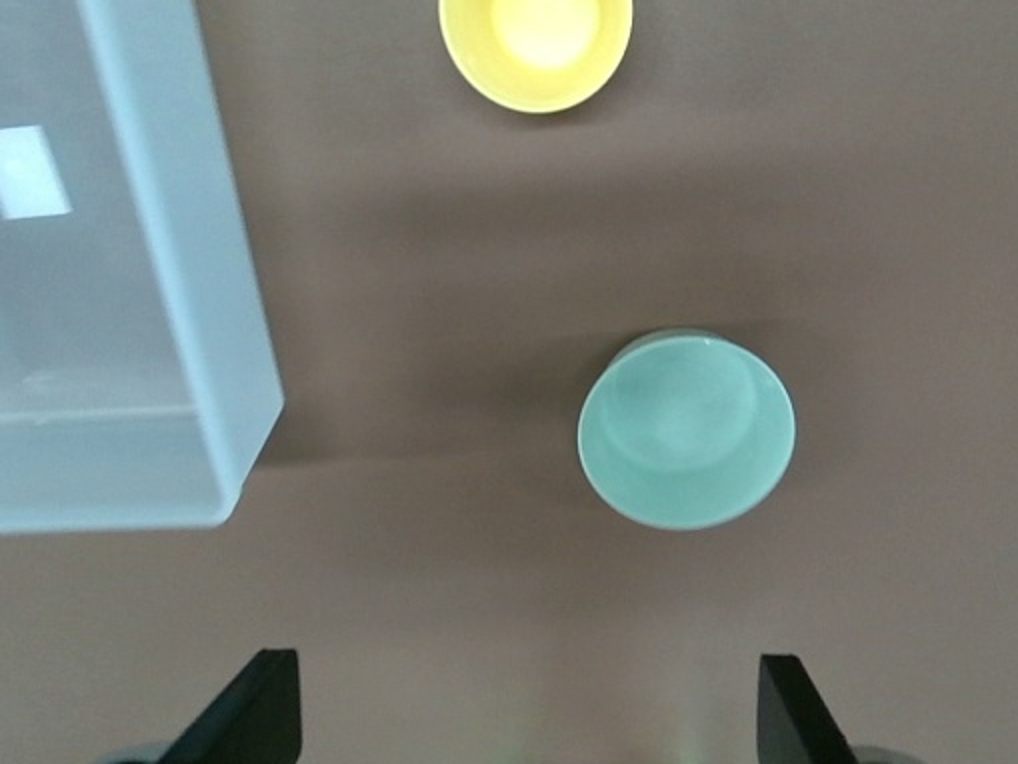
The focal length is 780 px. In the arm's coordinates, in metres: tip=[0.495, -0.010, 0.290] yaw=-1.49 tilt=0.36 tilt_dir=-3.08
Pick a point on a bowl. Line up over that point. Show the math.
Bowl: at (685, 435)
Where the gripper would land: (564, 253)
Error right in the picture: about 0.071 m
Error up in the picture: about -0.117 m
Picture right, in the arm's axes = (cos(yaw), sin(yaw)) = (cos(-1.49), sin(-1.49)) = (0.081, -0.997)
Picture up, in the arm's axes = (-sin(yaw), cos(yaw)) = (0.997, 0.081)
Move = error right * picture right + error up * picture up = 0.071 * (0.081, -0.997) + (-0.117) * (0.997, 0.081) = (-0.111, -0.080) m
New position = tip + move = (0.495, -0.010) + (-0.111, -0.080) = (0.384, -0.090) m
Distance to move = sqrt((-0.111)^2 + (-0.080)^2) = 0.137 m
Lined up already (within 0.02 m)? 0.137 >= 0.02, so no
